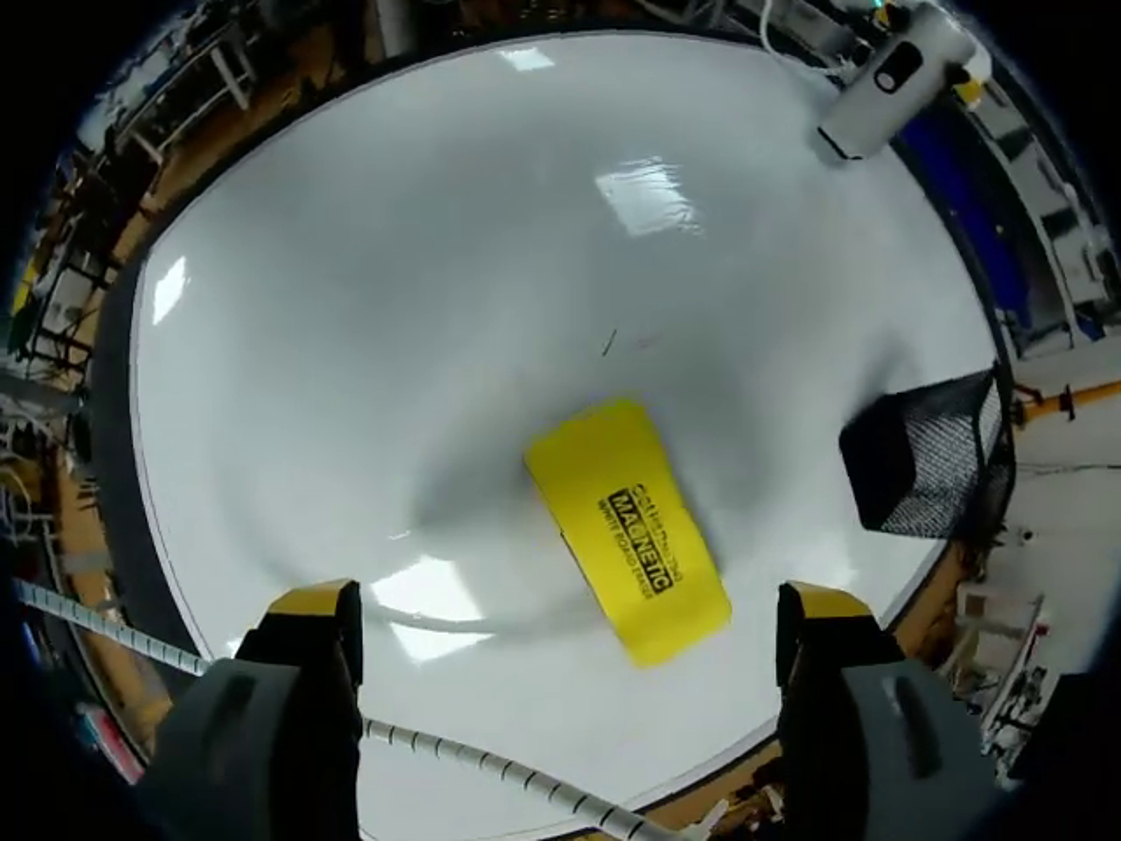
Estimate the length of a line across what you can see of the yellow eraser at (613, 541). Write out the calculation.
Actual span: about 4.6 cm
Edges: (576, 560), (683, 507)
Apparent span = sqrt((683 - 576)^2 + (560 - 507)^2) = 119 px
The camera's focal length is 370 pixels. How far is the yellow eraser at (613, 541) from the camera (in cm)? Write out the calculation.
Depth = focal length * actual span / apparent span = 370 * 4.6 / 119 = 14.3 cm
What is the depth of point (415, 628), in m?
0.146
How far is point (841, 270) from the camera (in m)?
0.191
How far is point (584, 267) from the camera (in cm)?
17.1
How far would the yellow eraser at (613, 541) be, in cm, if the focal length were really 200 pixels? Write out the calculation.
Depth = focal length * actual span / apparent span = 200 * 4.6 / 119 = 7.7 cm
